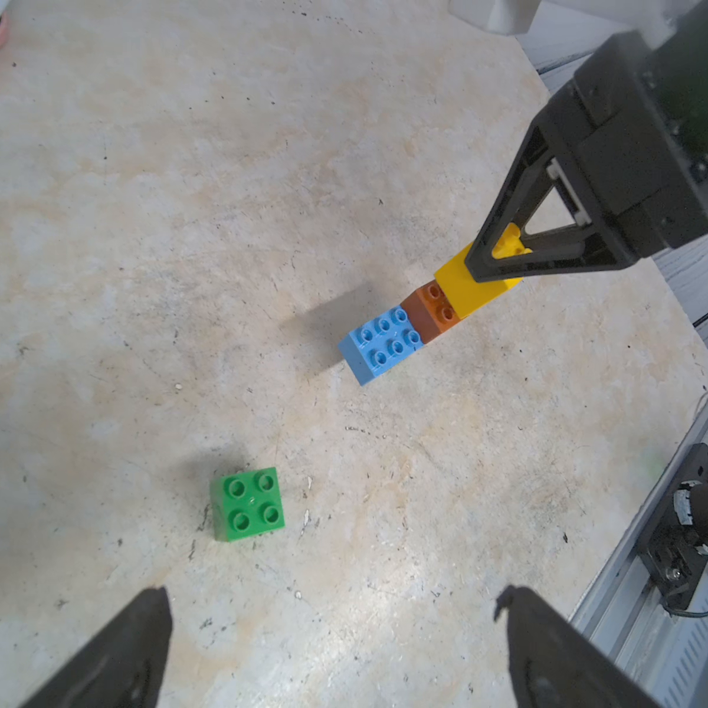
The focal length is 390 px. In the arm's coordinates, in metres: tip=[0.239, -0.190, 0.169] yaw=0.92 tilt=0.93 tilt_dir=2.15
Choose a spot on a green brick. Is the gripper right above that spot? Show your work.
Green brick: pixel (242, 495)
Going straight down, the gripper lands at: (212, 568)
Gap right in the image ≈ 0.005 m
Gap up in the image ≈ 0.034 m
Image right, in the arm's axes = (cos(yaw), sin(yaw)) = (cos(0.92), sin(0.92)) = (0.606, 0.796)
Image up, in the arm's axes = (-sin(yaw), cos(yaw)) = (-0.796, 0.606)
Move = gap right × image right + gap up × image up = 0.005 × (0.606, 0.796) + 0.034 × (-0.796, 0.606) = (-0.024, 0.025) m
Target = tip + move = (0.239, -0.190) + (-0.024, 0.025) = (0.215, -0.165) m
Distance to move = √((-0.024)² + 0.025²) = 0.035 m
Lined up (within 0.02 m)? 0.035 ≥ 0.02, so no
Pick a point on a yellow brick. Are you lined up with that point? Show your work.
Yellow brick: pixel (466, 293)
Going straight down, the gripper lands at: (212, 568)
Gap right in the image ≈ 0.115 m
Gap up in the image ≈ 0.140 m
Image right, in the arm's axes = (cos(yaw), sin(yaw)) = (cos(0.92), sin(0.92)) = (0.606, 0.796)
Image up, in the arm's axes = (-sin(yaw), cos(yaw)) = (-0.796, 0.606)
Move = gap right × image right + gap up × image up = 0.115 × (0.606, 0.796) + 0.140 × (-0.796, 0.606) = (-0.042, 0.176) m
Target = tip + move = (0.239, -0.190) + (-0.042, 0.176) = (0.197, -0.014) m
Distance to move = √((-0.042)² + 0.176²) = 0.181 m
Lined up (within 0.02 m)? 0.181 ≥ 0.02, so no
